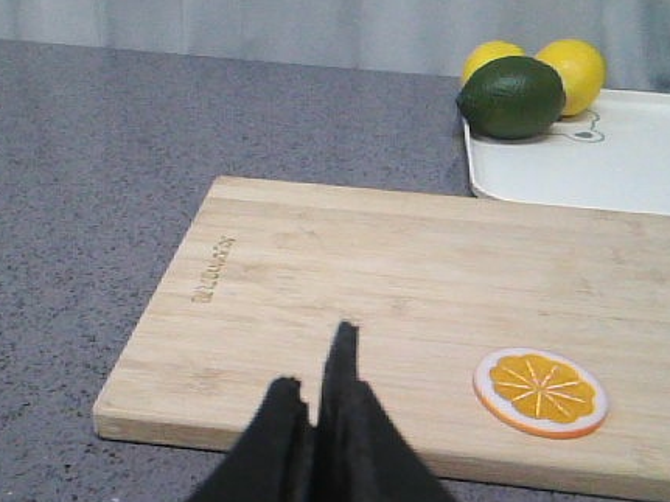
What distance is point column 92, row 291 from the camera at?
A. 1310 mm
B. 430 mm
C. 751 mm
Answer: B
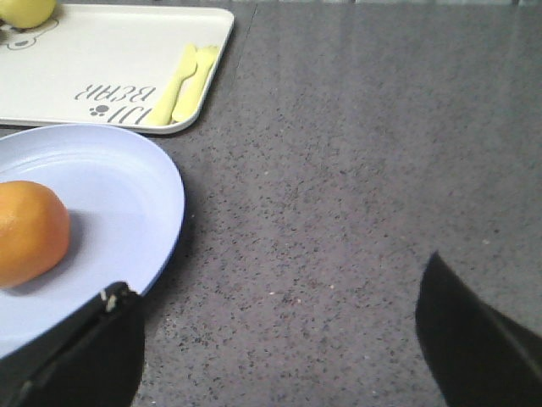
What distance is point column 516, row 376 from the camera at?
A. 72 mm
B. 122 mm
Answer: A
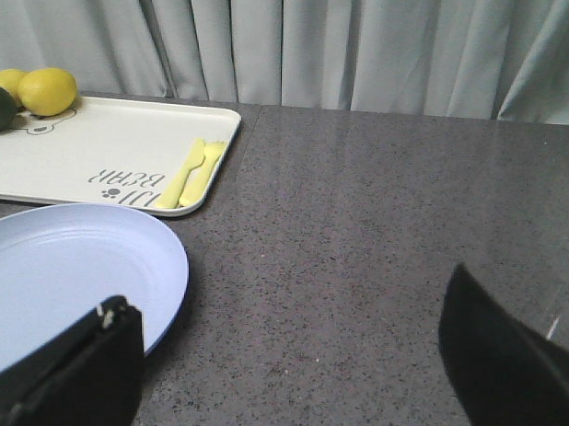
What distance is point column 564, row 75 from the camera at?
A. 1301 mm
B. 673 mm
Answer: B
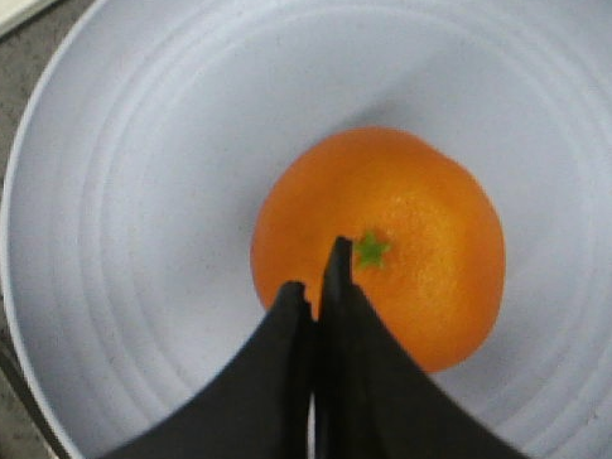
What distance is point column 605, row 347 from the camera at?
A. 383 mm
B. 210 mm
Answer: B
